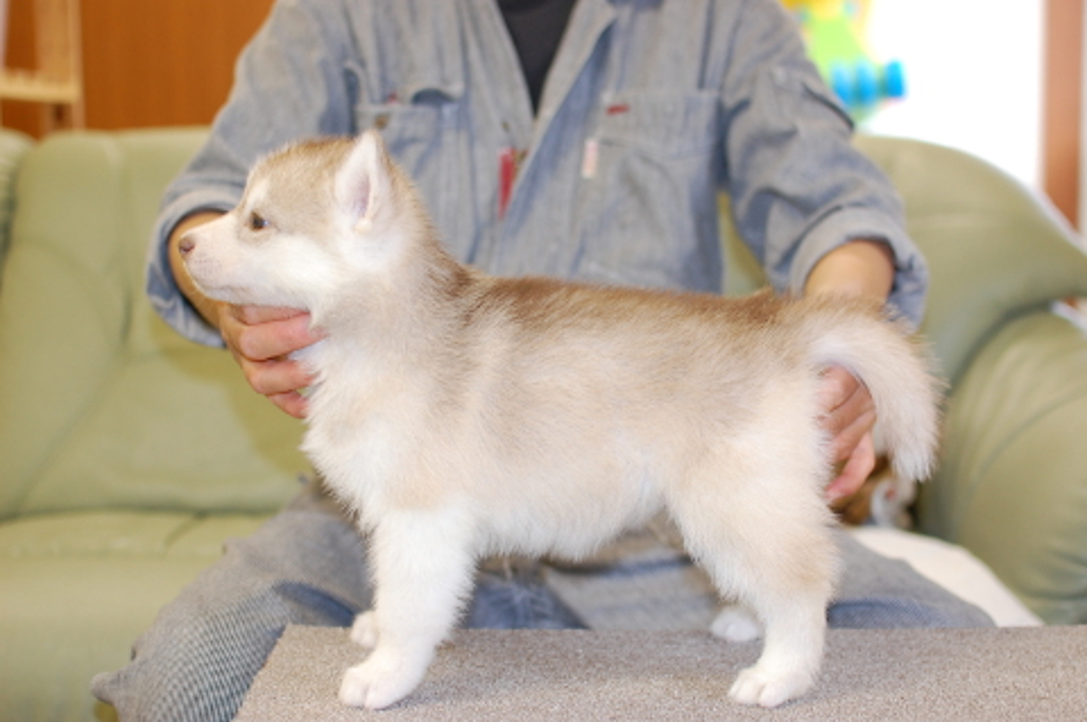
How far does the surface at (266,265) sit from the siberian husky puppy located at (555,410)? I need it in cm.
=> 17.5 cm
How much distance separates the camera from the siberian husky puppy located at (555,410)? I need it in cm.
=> 76.4 cm
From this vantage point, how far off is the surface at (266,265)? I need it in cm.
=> 76.8 cm
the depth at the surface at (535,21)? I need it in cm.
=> 112.0 cm
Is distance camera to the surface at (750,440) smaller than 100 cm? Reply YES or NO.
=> YES
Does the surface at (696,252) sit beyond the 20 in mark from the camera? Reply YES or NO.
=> YES
